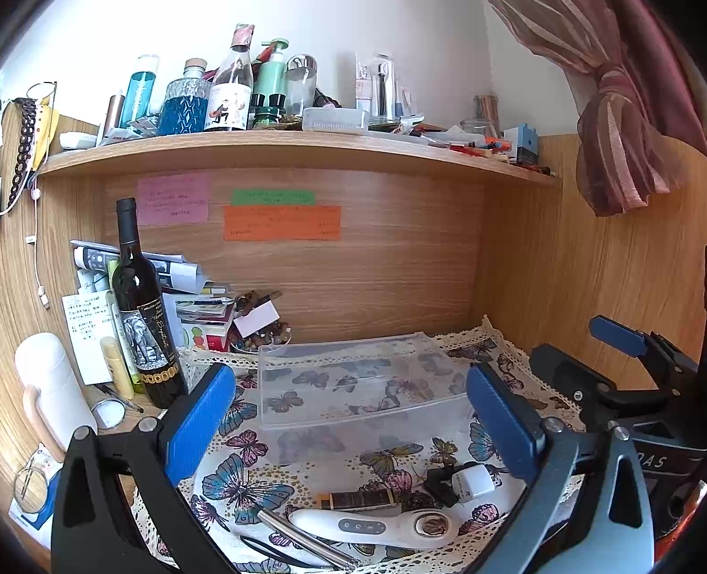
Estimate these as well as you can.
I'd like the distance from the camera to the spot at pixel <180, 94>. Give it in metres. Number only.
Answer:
0.214
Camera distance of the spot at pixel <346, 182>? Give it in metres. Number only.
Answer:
0.472
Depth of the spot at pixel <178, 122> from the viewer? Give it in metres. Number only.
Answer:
0.225
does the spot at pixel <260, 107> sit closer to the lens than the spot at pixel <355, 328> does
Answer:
yes
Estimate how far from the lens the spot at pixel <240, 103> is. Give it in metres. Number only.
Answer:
0.240
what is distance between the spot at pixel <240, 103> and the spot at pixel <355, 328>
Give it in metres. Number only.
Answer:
0.452
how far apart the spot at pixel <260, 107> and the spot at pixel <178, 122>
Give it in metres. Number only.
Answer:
0.101
